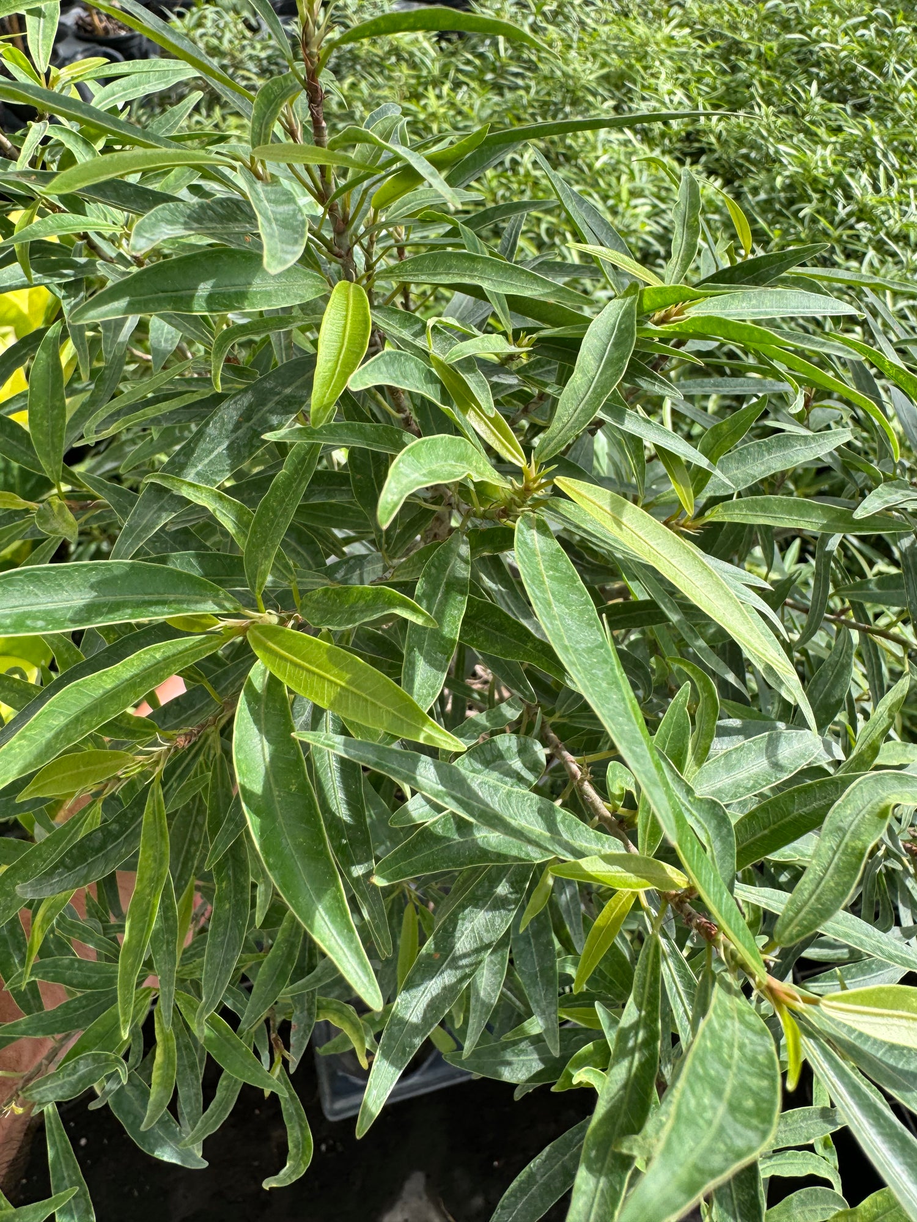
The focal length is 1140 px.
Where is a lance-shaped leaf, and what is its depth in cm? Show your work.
Pixel: (618, 709)
Opposite edges: (519, 522), (754, 973)
Span in the image = sqrt((754 - 519)^2 + (973 - 522)^2) = 509 px
Actual span ≈ 12.0 cm
Depth = focal length * actual span / span in the image = 1140 * 12.0 / 509 = 26.9 cm
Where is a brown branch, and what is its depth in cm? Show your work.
Pixel: (621, 832)
Opposite edges: (543, 727), (711, 940)
Span in the image = sqrt((711 - 543)^2 + (940 - 727)^2) = 271 px
Actual span ≈ 8.3 cm
Depth = focal length * actual span / span in the image = 1140 * 8.3 / 271 = 34.9 cm
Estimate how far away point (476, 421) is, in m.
0.321
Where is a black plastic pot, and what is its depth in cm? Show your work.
Pixel: (354, 1076)
Opposite edges: (318, 1076), (471, 1075)
Span in the image = sqrt((471 - 318)^2 + (1076 - 1075)^2) = 153 px
Actual span ≈ 9.4 cm
Depth = focal length * actual span / span in the image = 1140 * 9.4 / 153 = 70.0 cm
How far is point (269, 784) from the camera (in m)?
0.288
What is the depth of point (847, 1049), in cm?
28.4
